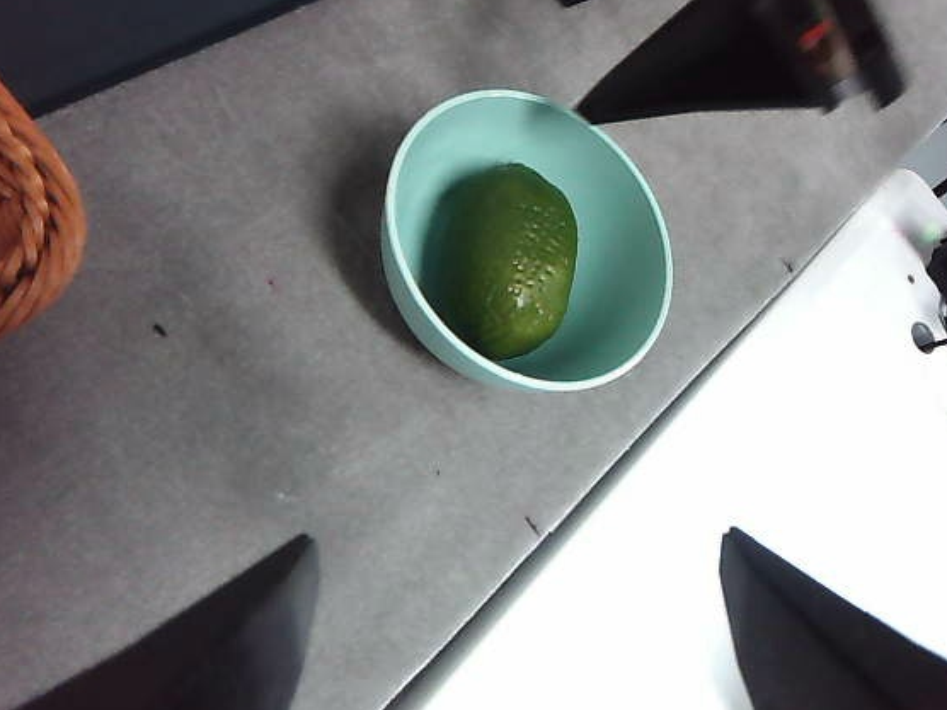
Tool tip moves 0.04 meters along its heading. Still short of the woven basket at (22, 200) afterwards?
yes

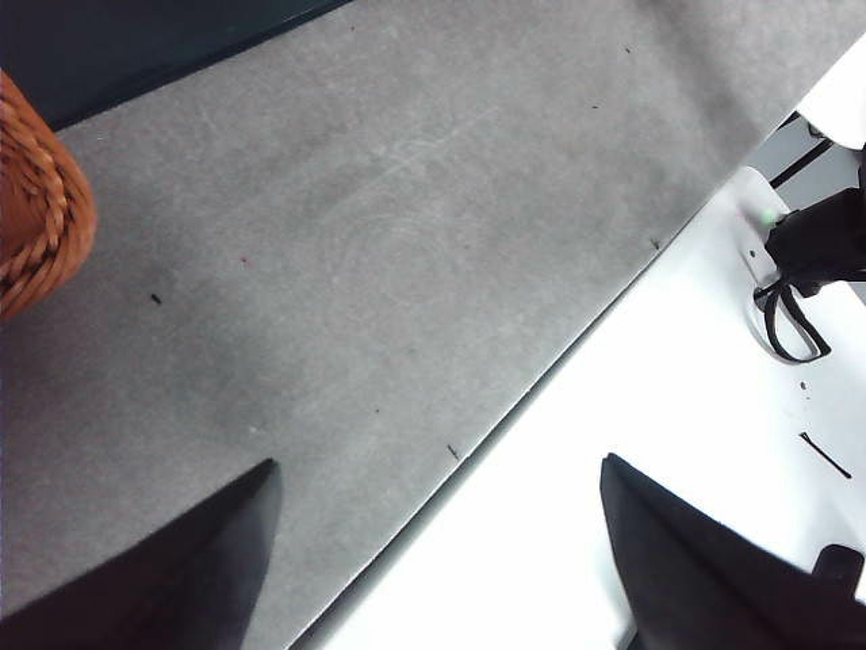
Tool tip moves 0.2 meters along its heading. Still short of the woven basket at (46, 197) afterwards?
no

